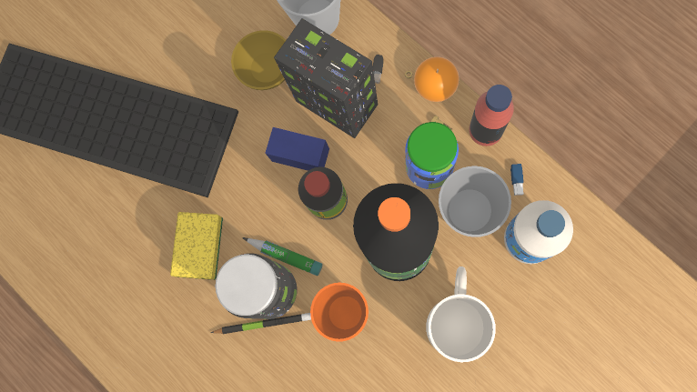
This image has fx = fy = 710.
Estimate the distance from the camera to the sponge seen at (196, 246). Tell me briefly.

About 95cm from the camera.

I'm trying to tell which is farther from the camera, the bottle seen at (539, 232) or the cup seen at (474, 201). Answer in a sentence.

That's the cup.

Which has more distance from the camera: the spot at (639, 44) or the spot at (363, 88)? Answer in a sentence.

The farther one is the spot at (639, 44).

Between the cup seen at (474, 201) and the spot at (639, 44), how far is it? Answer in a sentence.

The distance is about 97cm.

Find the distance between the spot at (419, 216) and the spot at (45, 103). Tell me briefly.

62cm or so.

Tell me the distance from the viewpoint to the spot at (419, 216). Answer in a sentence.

The spot at (419, 216) sits about 69cm away.

